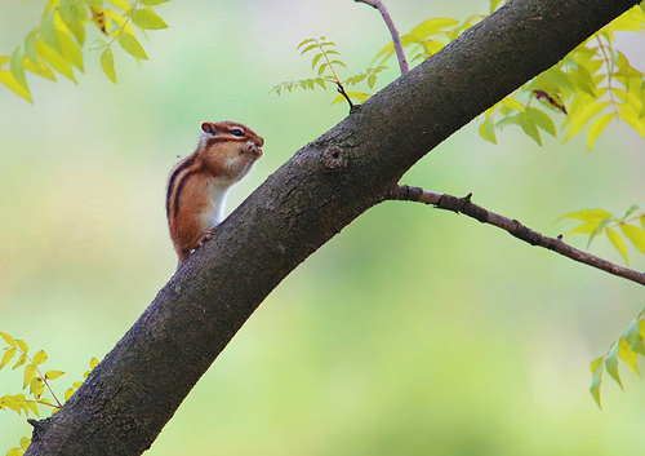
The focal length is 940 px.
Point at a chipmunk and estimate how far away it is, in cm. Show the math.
Pixel: (208, 182)
Edges: (174, 248), (239, 124)
Apparent size = sqrt((239 - 174)**2 + (248 - 124)**2) = 140 px
True size ~ 14.1 cm
Distance from the camera = focal length * true size / apparent size = 940 * 14.1 / 140 = 94.7 cm
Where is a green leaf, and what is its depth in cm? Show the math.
Pixel: (596, 379)
Edges: (599, 358), (599, 406)
Apparent size = 406 - 358 = 48 px
True size ~ 4.2 cm
Distance from the camera = focal length * true size / apparent size = 940 * 4.2 / 48 = 82.2 cm
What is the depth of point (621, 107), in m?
0.88
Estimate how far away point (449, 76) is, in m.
0.65
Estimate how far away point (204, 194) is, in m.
0.92
